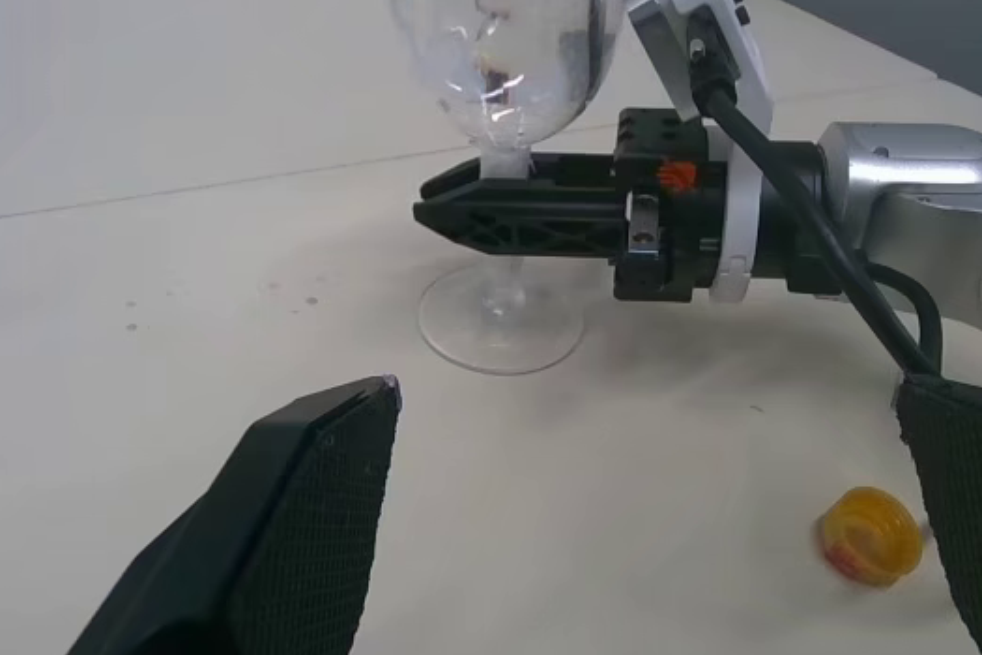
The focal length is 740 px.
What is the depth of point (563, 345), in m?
0.312
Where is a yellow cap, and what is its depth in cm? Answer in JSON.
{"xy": [870, 532], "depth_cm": 25.1}
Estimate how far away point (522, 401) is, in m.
0.284
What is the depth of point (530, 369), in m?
0.296
